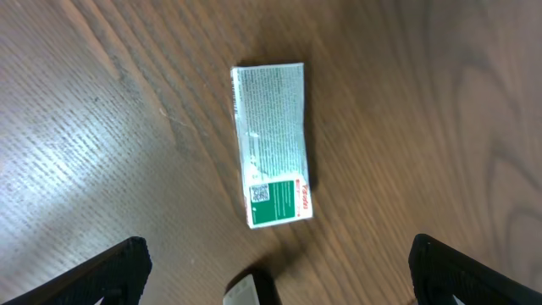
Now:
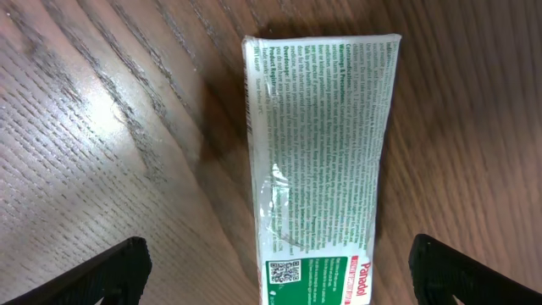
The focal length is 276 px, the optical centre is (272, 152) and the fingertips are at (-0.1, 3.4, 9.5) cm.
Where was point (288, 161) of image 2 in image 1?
[256, 124]
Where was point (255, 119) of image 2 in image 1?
[239, 104]
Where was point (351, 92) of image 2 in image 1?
[283, 89]
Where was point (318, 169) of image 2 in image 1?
[271, 127]
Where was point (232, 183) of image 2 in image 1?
[226, 150]
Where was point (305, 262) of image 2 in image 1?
[270, 185]
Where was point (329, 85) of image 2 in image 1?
[272, 86]
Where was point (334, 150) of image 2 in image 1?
[278, 117]
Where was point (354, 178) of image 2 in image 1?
[290, 131]
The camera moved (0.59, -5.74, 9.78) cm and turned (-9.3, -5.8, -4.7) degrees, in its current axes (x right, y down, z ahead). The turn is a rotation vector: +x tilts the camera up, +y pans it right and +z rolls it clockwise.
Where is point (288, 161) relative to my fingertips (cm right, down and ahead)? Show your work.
In image 1: (256, 124)
Lens distortion: small
Corrected for the turn = (256, 124) rotated by (9.3, 5.8, 4.7) degrees = (288, 77)
Shift in y = 77 − 161 = -84 px
Pixels from centre = 77 − 152 = -75 px
Depth = (focal length × move down − pixels from centre × move ahead) / shift = (276 × (-5.74) − (-75) × 9.78) / (-84) = (-1584.24 − (-733.5)) / (-84) = -850.74 / (-84) = 10.1 cm
Right of the camera = (x − centre x) × depth / focal length = (288 − 272) × 10.1 / 276 = 0.6 cm
Down from the camera = (y − centre y) × depth / focal length = (161 − 152) × 10.1 / 276 = 0.3 cm
From the fingertips = (right, down, depth) − fingertips = (0.6, 0.3, 10.1) − (-0.1, 3.4, 9.5) = (0.7, -3.1, 0.6) cm
If I closed now, would that point be between the fingertips? no
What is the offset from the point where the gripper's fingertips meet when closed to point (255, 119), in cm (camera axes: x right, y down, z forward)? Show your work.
In image 1: (239, 104)
Lens distortion: small
Corrected for the turn = (239, 104) rotated by (9.3, 5.8, 4.7) degrees = (272, 55)
Shift in y = 55 − 119 = -64 px
Pixels from centre = 55 − 152 = -97 px
Depth = (focal length × move down − pixels from centre × move ahead) / shift = (276 × (-5.74) − (-97) × 9.78) / (-64) = (-1584.24 − (-948.66)) / (-64) = -635.58 / (-64) = 9.9 cm
Right of the camera = (x − centre x) × depth / focal length = (255 − 272) × 9.9 / 276 = -0.6 cm
Down from the camera = (y − centre y) × depth / focal length = (119 − 152) × 9.9 / 276 = -1.2 cm
From the fingertips = (right, down, depth) − fingertips = (-0.6, -1.2, 9.9) − (-0.1, 3.4, 9.5) = (-0.5, -4.6, 0.4) cm
If I closed now, would that point be between the fingertips? no
